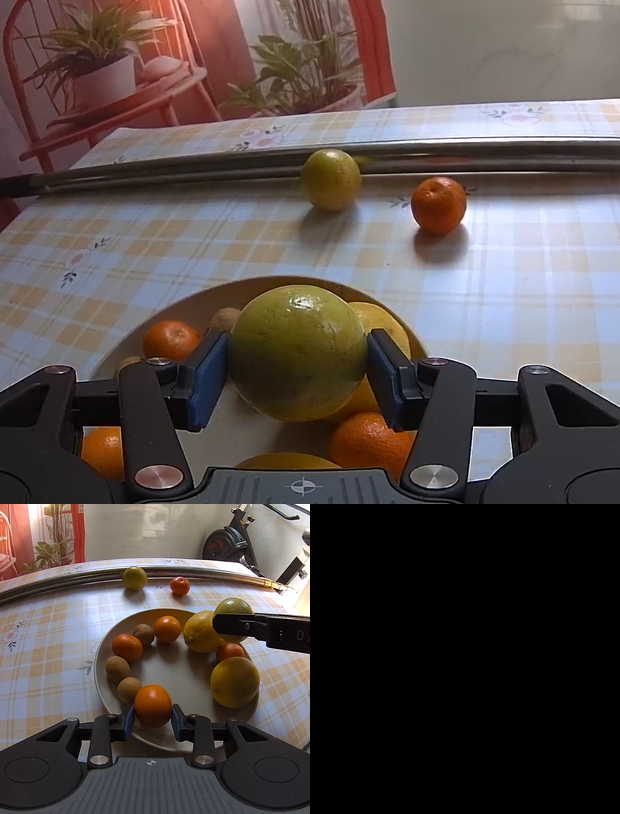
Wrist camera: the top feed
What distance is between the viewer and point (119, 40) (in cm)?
86.6

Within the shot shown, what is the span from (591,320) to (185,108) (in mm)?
975

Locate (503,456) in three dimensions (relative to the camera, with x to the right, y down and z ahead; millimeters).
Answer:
(89, 95, 188)

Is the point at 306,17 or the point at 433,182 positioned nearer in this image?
the point at 433,182

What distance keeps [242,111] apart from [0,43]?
0.60 m

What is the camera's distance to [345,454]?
18.0cm

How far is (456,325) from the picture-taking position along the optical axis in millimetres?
256

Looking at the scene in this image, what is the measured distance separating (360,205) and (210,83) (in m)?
0.79

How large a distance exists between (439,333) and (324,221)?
0.14 m

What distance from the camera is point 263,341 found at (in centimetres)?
13.3

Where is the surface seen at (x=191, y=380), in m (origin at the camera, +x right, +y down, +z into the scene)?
(-0.027, 0.030, 0.104)

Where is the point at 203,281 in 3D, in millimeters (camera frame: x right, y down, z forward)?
(-78, 22, 340)

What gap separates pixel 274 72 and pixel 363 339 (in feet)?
3.42

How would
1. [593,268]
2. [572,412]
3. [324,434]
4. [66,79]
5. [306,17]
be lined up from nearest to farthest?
[572,412], [324,434], [593,268], [66,79], [306,17]

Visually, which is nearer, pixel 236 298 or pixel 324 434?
pixel 324 434

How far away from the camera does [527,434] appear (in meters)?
0.07

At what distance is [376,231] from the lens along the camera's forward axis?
0.34 meters

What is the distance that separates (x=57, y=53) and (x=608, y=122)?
97.8cm

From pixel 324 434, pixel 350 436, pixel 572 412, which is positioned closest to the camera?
pixel 572 412

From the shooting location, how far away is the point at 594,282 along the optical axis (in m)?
0.25

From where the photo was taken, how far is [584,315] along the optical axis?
0.762 ft

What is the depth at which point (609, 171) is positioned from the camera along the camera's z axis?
12.23 inches

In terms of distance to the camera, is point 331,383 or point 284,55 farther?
point 284,55
